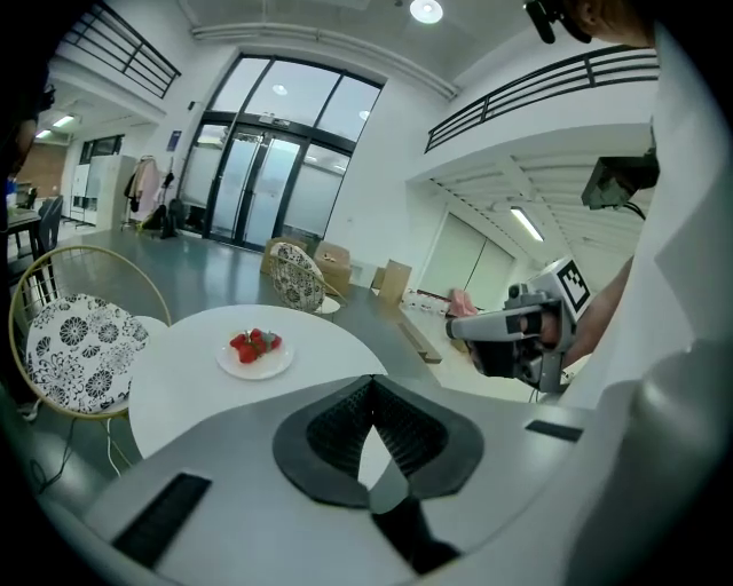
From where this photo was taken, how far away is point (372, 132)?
about 2671 millimeters
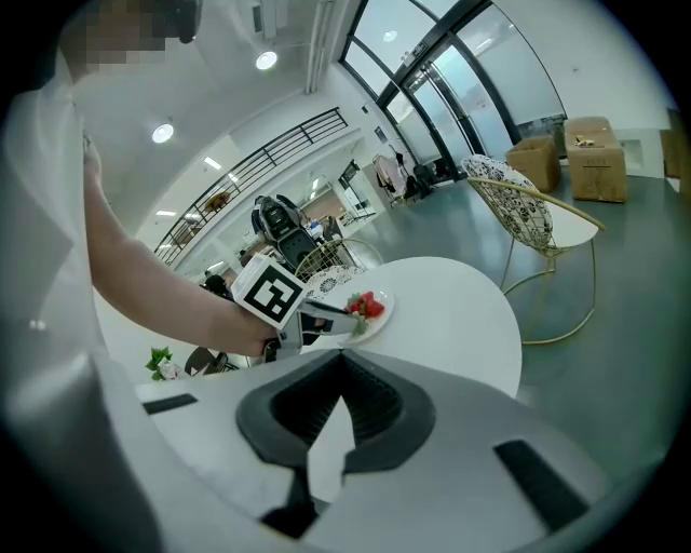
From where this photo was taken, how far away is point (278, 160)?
about 3901 millimeters
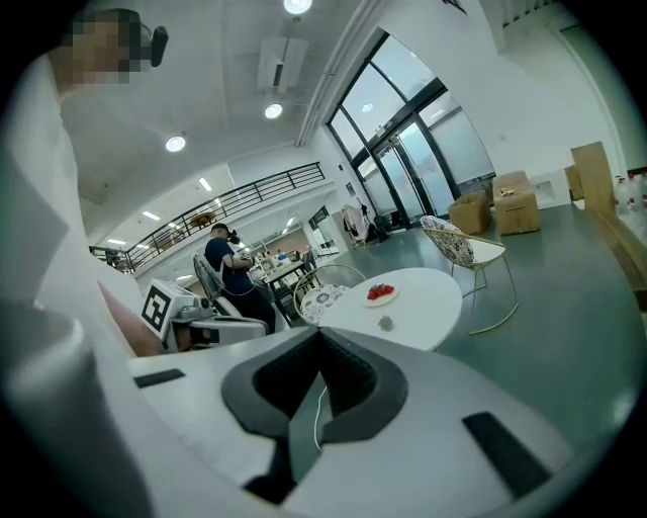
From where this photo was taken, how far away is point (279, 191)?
about 4885 millimeters
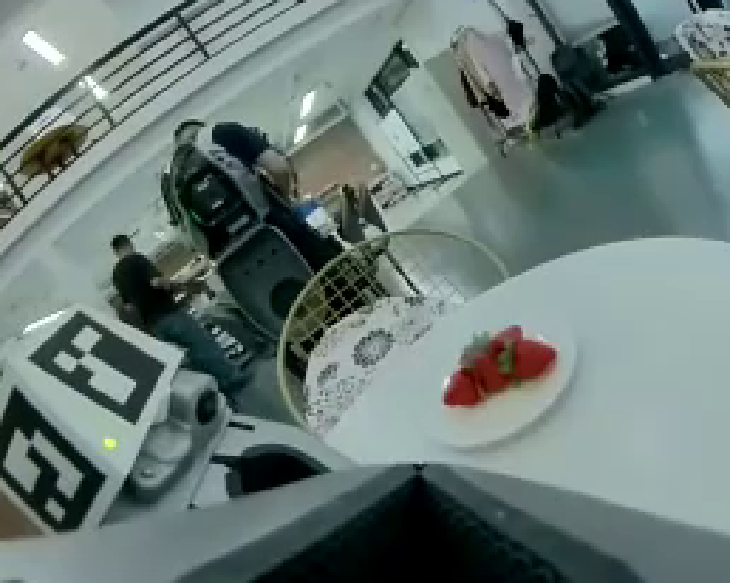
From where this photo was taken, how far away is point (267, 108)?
about 4942 millimeters
